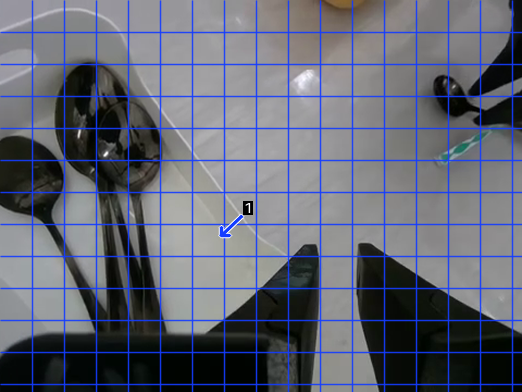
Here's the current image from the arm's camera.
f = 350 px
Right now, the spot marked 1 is 6.7 inches from the gripper tips.
